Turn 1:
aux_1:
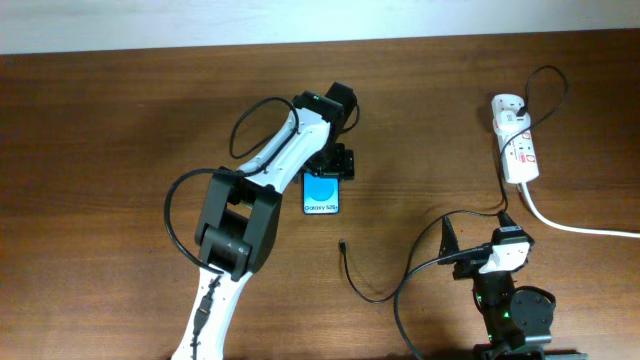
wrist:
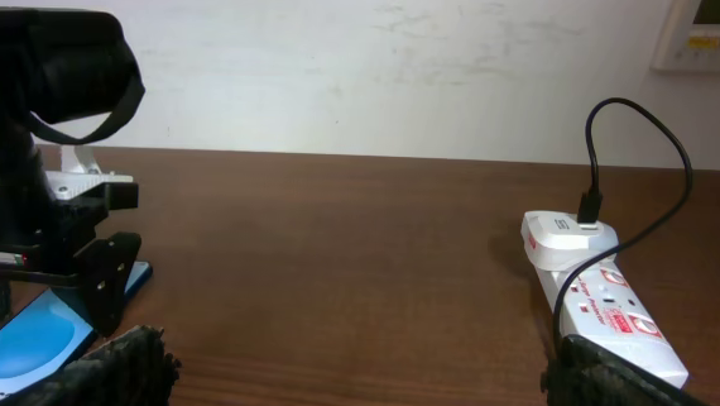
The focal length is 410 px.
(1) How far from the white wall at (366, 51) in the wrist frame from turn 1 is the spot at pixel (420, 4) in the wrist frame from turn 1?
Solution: 9.0cm
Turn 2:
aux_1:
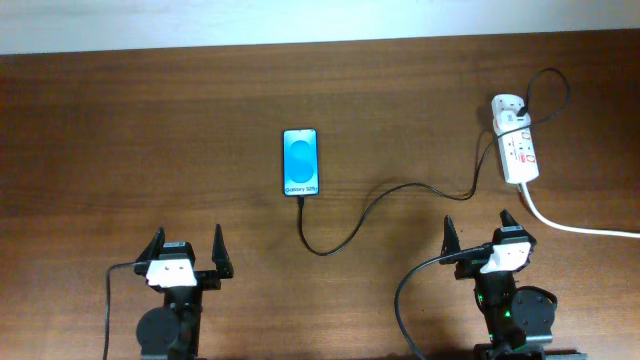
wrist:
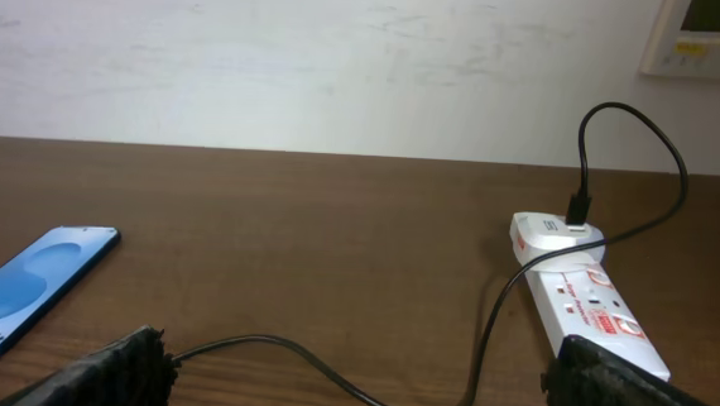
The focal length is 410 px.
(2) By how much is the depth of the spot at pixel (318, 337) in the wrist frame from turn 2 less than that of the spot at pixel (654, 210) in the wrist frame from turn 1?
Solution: 17.6cm
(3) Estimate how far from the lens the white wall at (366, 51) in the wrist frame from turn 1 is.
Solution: 55.8cm
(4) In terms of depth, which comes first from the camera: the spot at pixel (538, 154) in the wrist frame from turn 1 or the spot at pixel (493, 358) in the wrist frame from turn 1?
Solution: the spot at pixel (493, 358) in the wrist frame from turn 1
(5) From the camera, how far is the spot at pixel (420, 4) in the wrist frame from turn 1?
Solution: 52.4cm
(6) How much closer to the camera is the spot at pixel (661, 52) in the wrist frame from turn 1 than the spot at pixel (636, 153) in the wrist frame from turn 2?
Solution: 8.0cm
